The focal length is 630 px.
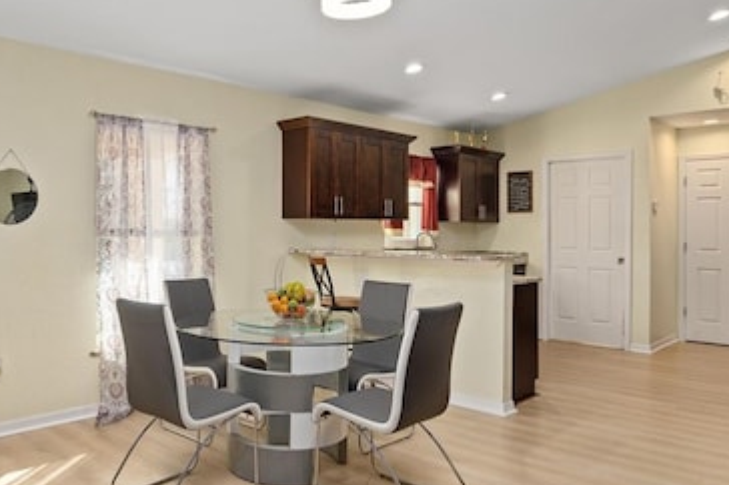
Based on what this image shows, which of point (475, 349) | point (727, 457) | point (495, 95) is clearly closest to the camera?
point (727, 457)

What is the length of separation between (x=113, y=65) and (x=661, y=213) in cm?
583

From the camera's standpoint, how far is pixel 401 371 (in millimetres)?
2734

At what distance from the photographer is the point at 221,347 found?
3.95 metres

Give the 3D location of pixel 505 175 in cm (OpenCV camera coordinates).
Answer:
(165, -82, 807)

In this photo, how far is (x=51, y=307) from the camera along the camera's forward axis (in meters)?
3.85

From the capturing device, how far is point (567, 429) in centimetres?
436

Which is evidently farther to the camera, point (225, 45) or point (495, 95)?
point (495, 95)

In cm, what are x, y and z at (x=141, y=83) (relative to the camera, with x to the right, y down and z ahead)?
(-161, -115, 433)

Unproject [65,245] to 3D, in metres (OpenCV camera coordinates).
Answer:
(-1.97, 0.02, 3.91)

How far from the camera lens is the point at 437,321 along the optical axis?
9.13 ft

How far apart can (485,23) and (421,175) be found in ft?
8.74

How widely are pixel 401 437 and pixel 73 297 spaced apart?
228cm

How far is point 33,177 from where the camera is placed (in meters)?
3.72

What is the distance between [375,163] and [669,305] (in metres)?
3.81

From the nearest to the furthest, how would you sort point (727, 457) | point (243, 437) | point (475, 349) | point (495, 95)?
point (243, 437) < point (727, 457) < point (475, 349) < point (495, 95)

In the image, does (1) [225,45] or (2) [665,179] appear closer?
(1) [225,45]

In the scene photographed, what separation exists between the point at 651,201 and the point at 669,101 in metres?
1.00

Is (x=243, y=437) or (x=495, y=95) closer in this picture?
(x=243, y=437)

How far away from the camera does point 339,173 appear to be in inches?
223

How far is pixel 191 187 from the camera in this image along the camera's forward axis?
464 centimetres

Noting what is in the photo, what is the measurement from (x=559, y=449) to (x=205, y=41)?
133 inches

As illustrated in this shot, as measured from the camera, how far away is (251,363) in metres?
3.61
